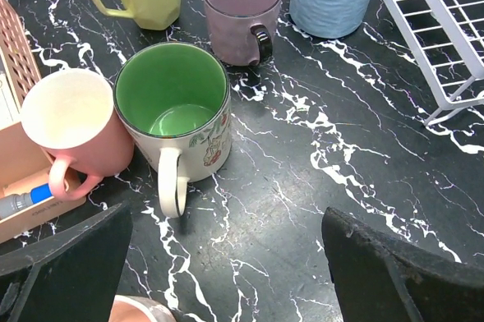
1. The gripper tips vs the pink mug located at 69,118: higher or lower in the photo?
Lower.
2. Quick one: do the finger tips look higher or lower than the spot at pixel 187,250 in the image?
Higher.
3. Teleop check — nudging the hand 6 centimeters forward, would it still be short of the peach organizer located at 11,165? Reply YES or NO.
YES.
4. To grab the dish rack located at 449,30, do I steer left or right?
right
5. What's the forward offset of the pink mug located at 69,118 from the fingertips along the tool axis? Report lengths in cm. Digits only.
14.4
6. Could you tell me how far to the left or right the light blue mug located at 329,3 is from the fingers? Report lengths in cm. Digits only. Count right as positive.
11.9
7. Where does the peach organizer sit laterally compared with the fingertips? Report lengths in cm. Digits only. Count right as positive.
-22.9
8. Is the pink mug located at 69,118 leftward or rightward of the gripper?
left
